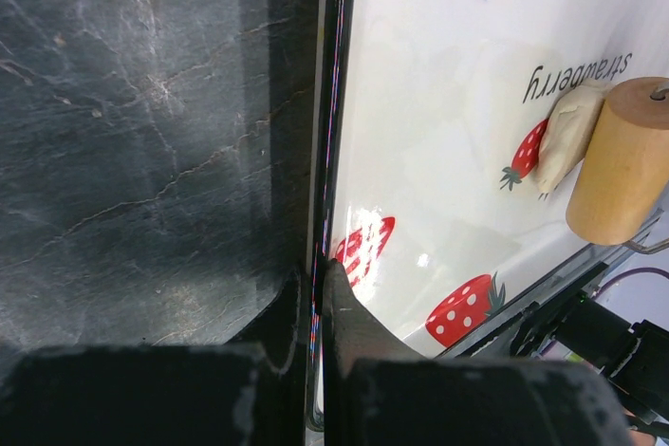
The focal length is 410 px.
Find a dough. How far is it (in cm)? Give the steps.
Position in the image: (576, 111)
Endpoints: (545, 192), (588, 79)
Apparent span = sqrt((588 - 545)**2 + (192 - 79)**2) = 121 px
Actual span ~ 6.3 cm
Depth = focal length * actual span / apparent span = 410 * 6.3 / 121 = 21.3 cm
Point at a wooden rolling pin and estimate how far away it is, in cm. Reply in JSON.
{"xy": [645, 130], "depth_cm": 19.1}
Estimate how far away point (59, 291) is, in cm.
10.0
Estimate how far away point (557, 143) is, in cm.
21.6
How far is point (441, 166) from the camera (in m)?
0.172
